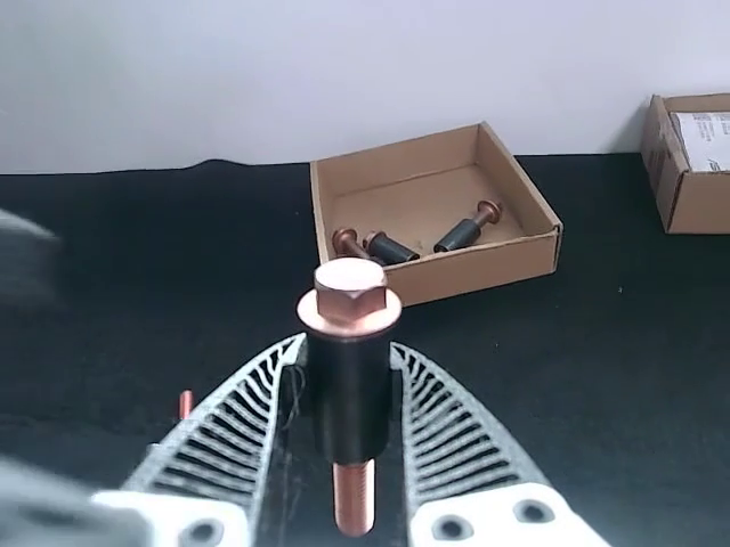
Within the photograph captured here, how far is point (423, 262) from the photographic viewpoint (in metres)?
0.319

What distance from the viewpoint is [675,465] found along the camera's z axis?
0.248 metres

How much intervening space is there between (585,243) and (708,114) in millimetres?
144

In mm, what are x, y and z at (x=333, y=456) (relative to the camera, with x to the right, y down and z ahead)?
(-10, 44, 123)

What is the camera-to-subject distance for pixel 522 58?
1.325 feet

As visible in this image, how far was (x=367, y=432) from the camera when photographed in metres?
0.119

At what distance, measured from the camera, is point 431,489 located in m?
0.084

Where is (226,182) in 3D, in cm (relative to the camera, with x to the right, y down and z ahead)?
(-15.2, -9.2, 52.0)

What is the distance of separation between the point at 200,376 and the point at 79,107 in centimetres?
34.5

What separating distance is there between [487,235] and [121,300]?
291 millimetres

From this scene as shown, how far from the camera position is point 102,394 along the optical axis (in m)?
0.341

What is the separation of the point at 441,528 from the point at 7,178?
71.3 cm

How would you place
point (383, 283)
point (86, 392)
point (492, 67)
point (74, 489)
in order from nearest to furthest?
point (383, 283)
point (74, 489)
point (86, 392)
point (492, 67)

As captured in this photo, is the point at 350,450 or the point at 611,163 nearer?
the point at 350,450

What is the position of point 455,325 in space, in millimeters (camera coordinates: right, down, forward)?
(51, 34, 335)

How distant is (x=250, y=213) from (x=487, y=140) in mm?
219

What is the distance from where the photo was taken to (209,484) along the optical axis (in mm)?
84

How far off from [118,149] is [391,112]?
0.299m

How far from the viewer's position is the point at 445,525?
0.248ft

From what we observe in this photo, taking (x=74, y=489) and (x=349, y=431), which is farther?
(x=74, y=489)

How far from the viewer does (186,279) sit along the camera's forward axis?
1.366 feet

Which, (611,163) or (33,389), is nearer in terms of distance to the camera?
(33,389)

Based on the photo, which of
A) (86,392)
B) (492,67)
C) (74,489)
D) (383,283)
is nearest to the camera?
(383,283)
